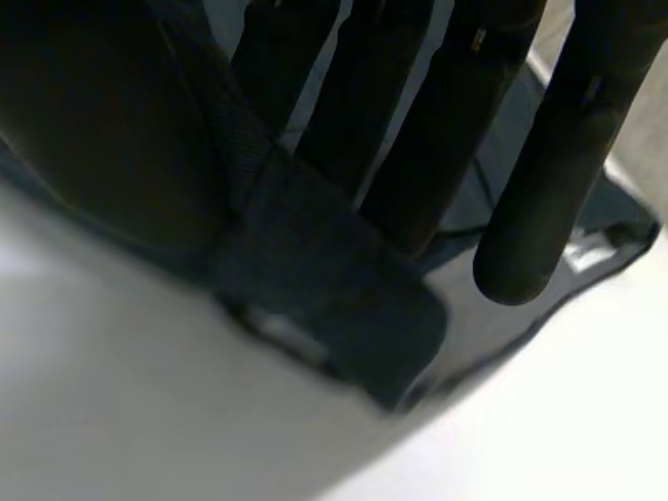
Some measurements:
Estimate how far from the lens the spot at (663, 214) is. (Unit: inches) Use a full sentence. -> The image puts the spot at (663, 214) at a depth of 23.0 inches.
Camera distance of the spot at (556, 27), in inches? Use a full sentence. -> The distance between the lens and the spot at (556, 27) is 25.1 inches.
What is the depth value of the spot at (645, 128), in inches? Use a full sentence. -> From where the picture was taken, the spot at (645, 128) is about 23.3 inches away.
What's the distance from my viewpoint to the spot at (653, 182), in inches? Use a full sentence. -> The range from the camera to the spot at (653, 182) is 23.2 inches.
